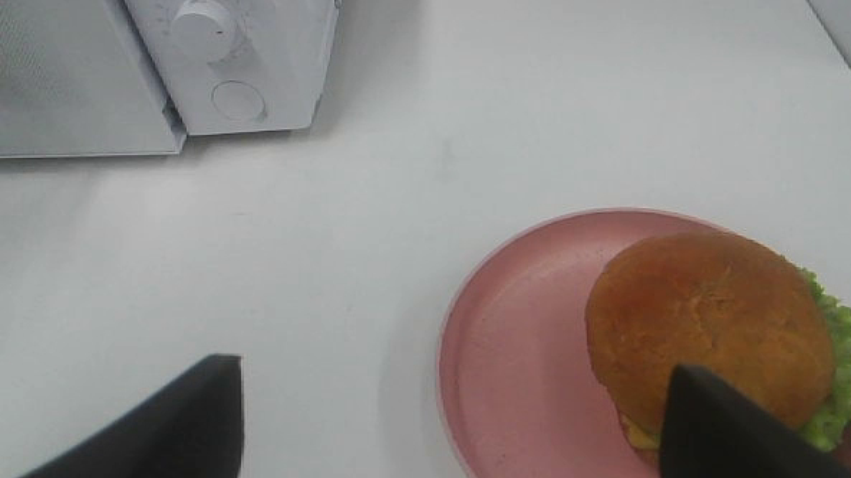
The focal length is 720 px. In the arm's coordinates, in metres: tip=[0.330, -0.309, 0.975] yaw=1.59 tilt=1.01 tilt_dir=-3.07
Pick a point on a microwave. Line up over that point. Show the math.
Microwave: pixel (217, 20)
Spot straight below the gripper: below the picture
Gap right in the picture ≈ -0.154 m
Gap up in the picture ≈ 0.323 m
Picture right, in the arm's axes = (cos(yaw), sin(yaw)) = (cos(1.59), sin(1.59)) = (-0.019, 1.000)
Picture up, in the arm's axes = (-sin(yaw), cos(yaw)) = (-1.000, -0.019)
Move = gap right * picture right + gap up * picture up = -0.154 * (-0.019, 1.000) + 0.323 * (-1.000, -0.019) = (-0.320, -0.160) m
Target = tip + move = (0.330, -0.309) + (-0.320, -0.160) = (0.010, -0.469) m
Distance to move = sqrt((-0.320)^2 + (-0.160)^2) = 0.358 m
Lined up already (within 0.02 m)? 0.358 >= 0.02, so no
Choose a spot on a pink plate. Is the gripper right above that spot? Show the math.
Pink plate: pixel (515, 365)
Spot straight below the gripper: below the picture
Gap right in the picture ≈ 0.017 m
Gap up in the picture ≈ 0.119 m
Picture right, in the arm's axes = (cos(yaw), sin(yaw)) = (cos(1.59), sin(1.59)) = (-0.019, 1.000)
Picture up, in the arm's axes = (-sin(yaw), cos(yaw)) = (-1.000, -0.019)
Move = gap right * picture right + gap up * picture up = 0.017 * (-0.019, 1.000) + 0.119 * (-1.000, -0.019) = (-0.119, 0.015) m
Target = tip + move = (0.330, -0.309) + (-0.119, 0.015) = (0.211, -0.294) m
Distance to move = sqrt((-0.119)^2 + 0.015^2) = 0.120 m
Lined up (within 0.02 m)? 0.120 >= 0.02, so no
